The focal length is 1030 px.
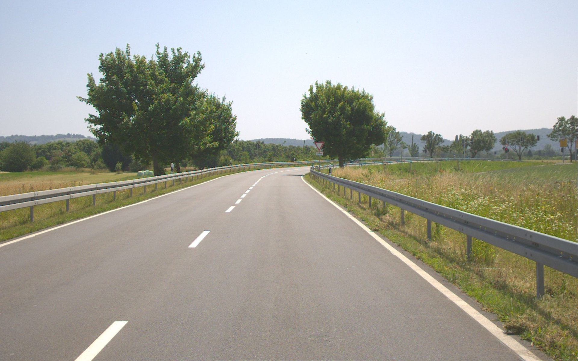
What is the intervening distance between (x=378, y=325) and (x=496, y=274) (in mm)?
4068

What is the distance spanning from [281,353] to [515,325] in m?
2.50

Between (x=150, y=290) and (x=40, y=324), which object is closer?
(x=40, y=324)

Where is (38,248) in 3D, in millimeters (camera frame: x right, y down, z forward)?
(-4152, 1200, 17268)

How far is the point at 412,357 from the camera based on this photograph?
789cm

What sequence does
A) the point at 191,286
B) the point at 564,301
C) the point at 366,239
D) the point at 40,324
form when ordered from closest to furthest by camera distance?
the point at 40,324, the point at 564,301, the point at 191,286, the point at 366,239

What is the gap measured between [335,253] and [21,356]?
9.15 m

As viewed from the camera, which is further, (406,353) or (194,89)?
(194,89)

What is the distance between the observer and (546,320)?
368 inches

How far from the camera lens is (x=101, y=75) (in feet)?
242

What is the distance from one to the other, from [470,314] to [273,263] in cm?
512

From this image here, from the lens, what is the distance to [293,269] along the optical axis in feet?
46.4

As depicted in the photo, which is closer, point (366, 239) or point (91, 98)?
point (366, 239)

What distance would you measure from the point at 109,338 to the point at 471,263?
24.3 feet

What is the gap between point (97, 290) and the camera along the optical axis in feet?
39.1

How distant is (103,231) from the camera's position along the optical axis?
69.5ft

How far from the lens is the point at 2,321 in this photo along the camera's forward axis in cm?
976

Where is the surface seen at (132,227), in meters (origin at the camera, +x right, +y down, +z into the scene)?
(-3.34, 1.08, 22.25)

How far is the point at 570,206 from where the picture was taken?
1953 cm

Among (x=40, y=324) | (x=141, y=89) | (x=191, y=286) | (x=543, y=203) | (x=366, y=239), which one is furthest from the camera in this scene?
(x=141, y=89)

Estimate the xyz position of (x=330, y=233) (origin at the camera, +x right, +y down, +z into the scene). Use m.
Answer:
(0.88, 1.13, 20.85)

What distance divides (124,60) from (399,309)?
205 ft

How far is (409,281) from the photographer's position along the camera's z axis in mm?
12890
